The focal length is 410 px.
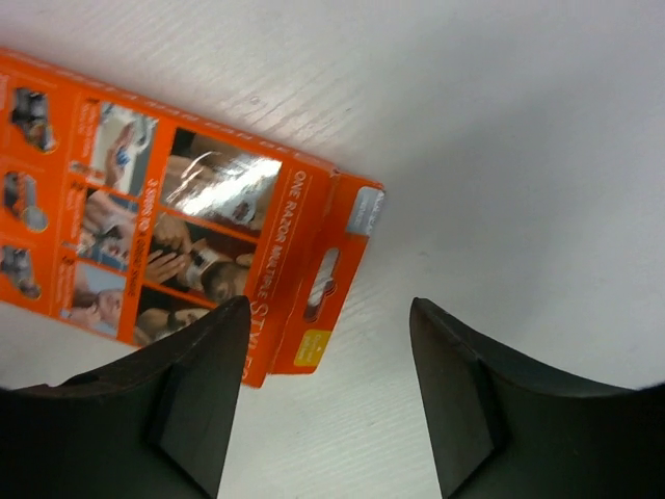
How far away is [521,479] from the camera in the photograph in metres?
0.07

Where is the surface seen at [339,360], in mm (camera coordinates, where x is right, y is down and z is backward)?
(4, 53, -195)

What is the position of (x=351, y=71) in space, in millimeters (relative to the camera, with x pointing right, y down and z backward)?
(8, -68, -156)

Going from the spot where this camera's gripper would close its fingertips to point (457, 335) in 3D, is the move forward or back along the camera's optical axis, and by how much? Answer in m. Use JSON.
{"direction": "back", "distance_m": 0.047}

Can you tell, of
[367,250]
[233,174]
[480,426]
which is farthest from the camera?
[367,250]

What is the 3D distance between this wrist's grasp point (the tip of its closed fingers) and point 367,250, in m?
0.04

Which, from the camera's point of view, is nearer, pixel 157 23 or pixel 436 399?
pixel 436 399

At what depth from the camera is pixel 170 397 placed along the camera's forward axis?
0.255 ft

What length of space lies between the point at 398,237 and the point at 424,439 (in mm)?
107

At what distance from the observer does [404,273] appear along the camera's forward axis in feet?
0.59

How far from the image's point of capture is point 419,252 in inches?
6.92

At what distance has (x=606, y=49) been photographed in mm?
147

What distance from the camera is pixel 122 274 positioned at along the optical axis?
0.16 m

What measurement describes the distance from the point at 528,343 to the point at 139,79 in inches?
7.93

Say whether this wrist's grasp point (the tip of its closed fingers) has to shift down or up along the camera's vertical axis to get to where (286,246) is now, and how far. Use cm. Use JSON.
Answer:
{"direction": "up", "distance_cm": 1.9}

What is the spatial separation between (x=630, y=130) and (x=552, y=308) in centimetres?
7.7

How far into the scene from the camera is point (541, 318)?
0.592 ft

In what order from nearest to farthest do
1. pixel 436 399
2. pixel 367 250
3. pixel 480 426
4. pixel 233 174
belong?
pixel 480 426, pixel 436 399, pixel 233 174, pixel 367 250

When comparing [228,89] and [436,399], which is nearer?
[436,399]

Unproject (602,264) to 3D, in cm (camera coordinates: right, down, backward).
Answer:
(11.5, 0.7, -17.1)

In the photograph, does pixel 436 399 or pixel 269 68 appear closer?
pixel 436 399

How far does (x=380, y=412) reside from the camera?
20.2 cm

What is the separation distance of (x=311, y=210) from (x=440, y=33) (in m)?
0.08

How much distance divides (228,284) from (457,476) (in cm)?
10.3

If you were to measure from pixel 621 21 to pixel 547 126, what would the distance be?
0.04 meters

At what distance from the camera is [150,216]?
0.15 metres

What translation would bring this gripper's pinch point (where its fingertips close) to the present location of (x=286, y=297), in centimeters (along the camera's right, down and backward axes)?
(-1.5, 0.1, -1.4)
